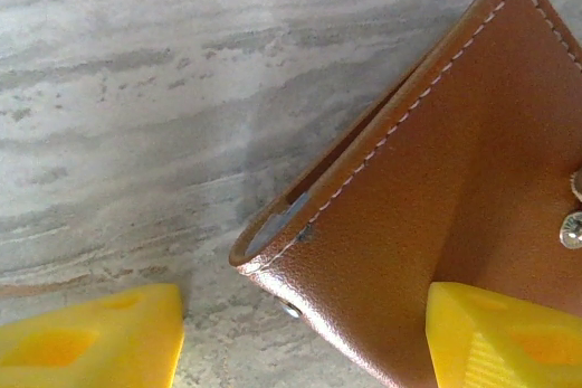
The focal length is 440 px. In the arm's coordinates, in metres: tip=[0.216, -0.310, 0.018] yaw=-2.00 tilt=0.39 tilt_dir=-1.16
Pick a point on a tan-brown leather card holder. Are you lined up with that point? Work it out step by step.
Tan-brown leather card holder: pixel (444, 187)
Going straight down, the gripper lands at: (303, 305)
Offset right in the picture ≈ 0.025 m
Offset up in the picture ≈ 0.027 m
Picture right, in the arm's axes = (cos(yaw), sin(yaw)) = (cos(-2.00), sin(-2.00)) = (-0.416, -0.909)
Picture up, in the arm's axes = (-sin(yaw), cos(yaw)) = (0.909, -0.416)
Move = offset right × picture right + offset up × picture up = 0.025 × (-0.416, -0.909) + 0.027 × (0.909, -0.416) = (0.014, -0.034) m
New position = tip + move = (0.216, -0.310) + (0.014, -0.034) = (0.230, -0.344) m
Distance to move = √(0.014² + (-0.034)²) = 0.037 m
Lined up (within 0.02 m)? 0.037 ≥ 0.02, so no
